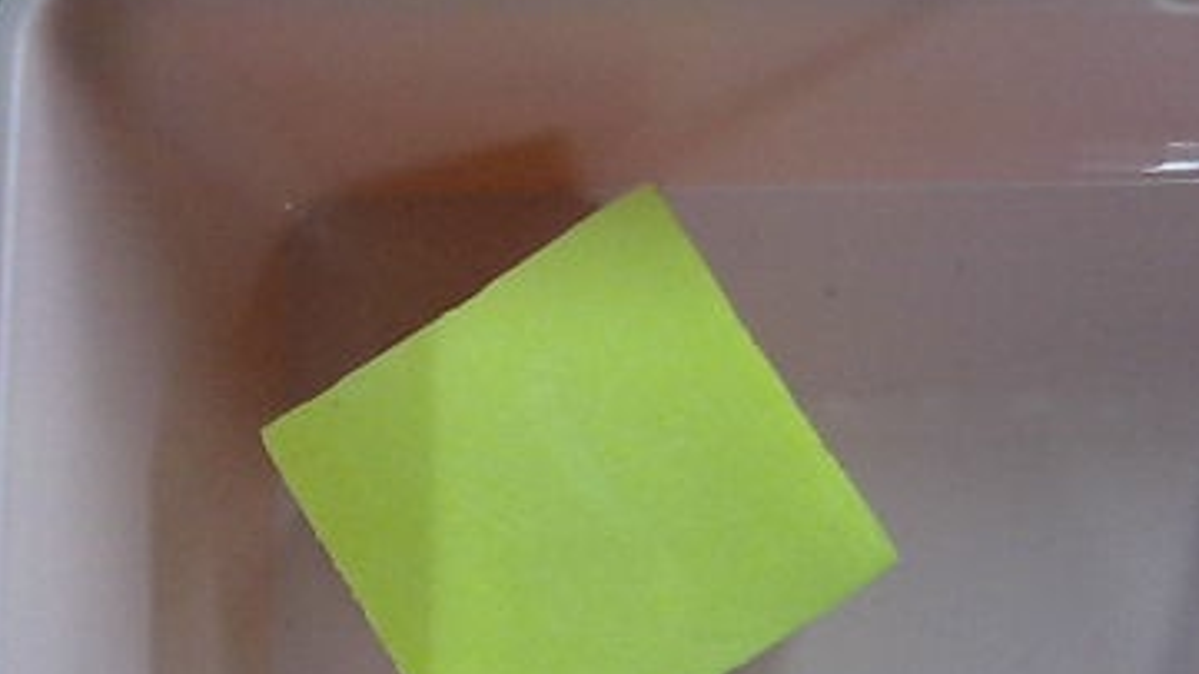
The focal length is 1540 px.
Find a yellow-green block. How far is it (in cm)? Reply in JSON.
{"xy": [572, 496], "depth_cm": 20.6}
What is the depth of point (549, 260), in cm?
21.2
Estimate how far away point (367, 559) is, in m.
0.204
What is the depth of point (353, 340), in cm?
26.7
